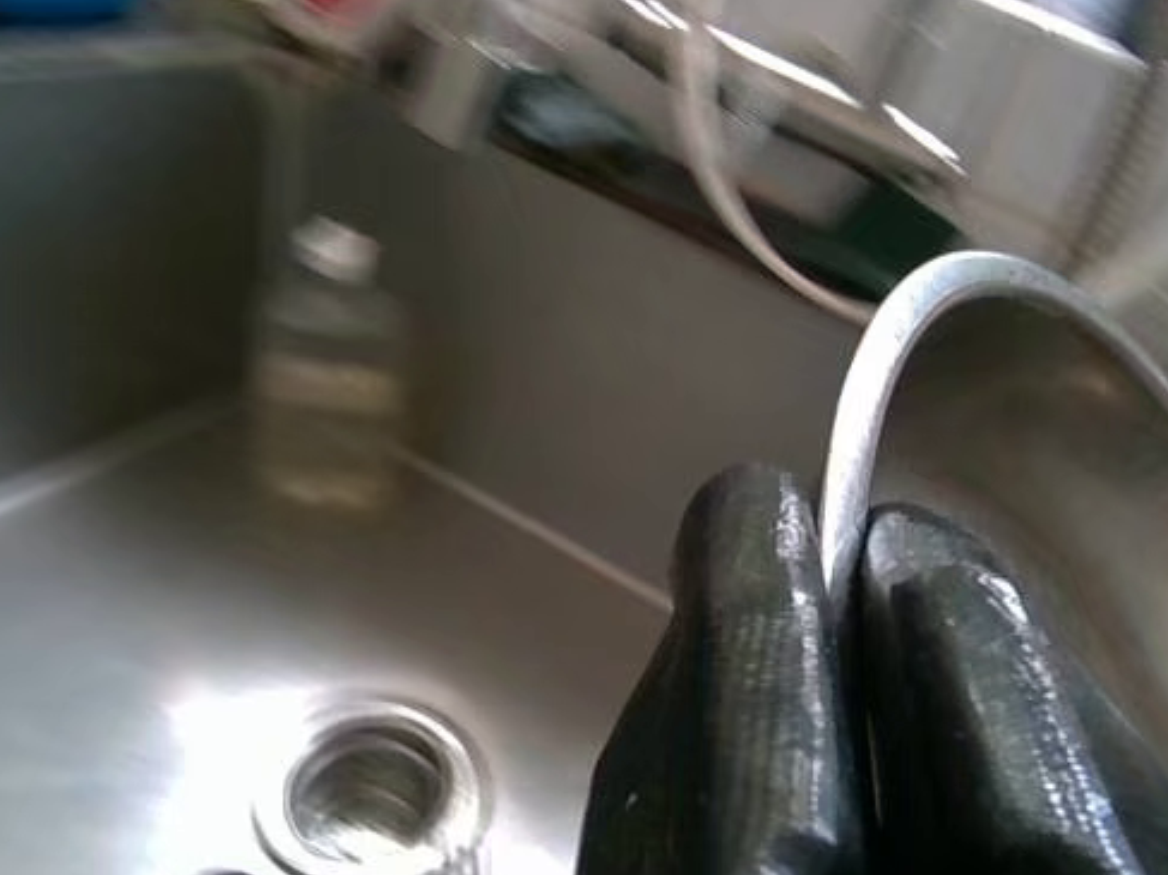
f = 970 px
If you slide a sheet of paper up over the printed photo from its bottom edge, which of the bottle at (329, 344) or the round drain gets hidden first?
the round drain
Would the round drain be left of centre in a horizontally flipped copy of this image?
no
To hold on to the round drain for as long as possible while panning, which way should the camera go, right or left?
left
Suppose a toy car drives from the bottle at (329, 344) straight to the photo's right side. Does it have to cross the middle of the photo?
yes
